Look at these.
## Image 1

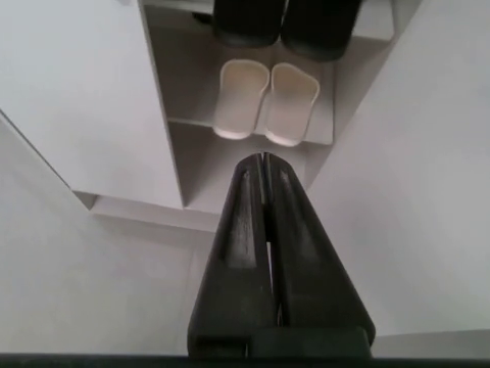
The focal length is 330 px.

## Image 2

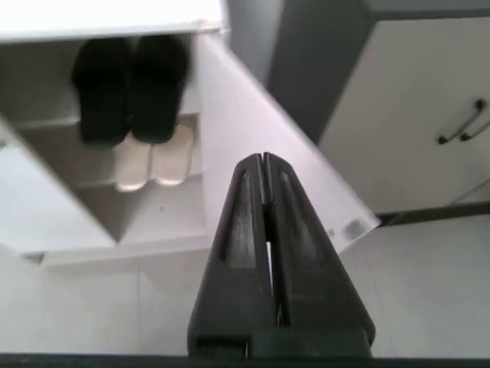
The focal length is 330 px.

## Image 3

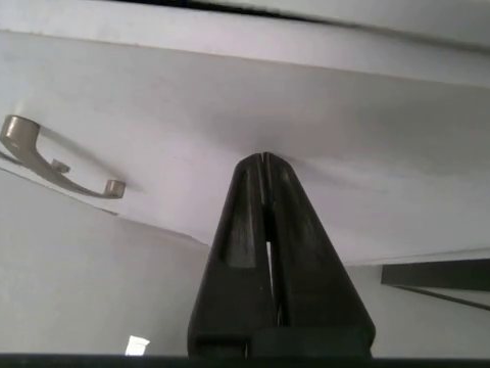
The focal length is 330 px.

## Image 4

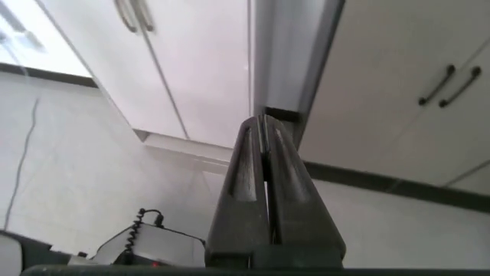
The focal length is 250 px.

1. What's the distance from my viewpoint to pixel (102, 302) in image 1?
Pixel (102, 302) in image 1 sits about 84.8cm away.
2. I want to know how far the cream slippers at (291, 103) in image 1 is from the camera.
It's roughly 62.9cm from the lens.
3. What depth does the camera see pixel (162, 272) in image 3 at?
Around 88.6cm.
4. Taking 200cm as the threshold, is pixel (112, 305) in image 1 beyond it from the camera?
no
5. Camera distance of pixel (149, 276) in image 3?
Somewhere near 88.7cm.
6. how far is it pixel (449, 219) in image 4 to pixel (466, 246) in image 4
Around 10.8cm, point to point.
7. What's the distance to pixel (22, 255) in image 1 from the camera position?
88.6cm or so.
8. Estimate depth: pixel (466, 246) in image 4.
About 99.4cm from the camera.
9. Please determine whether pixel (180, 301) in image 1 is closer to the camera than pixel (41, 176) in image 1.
yes
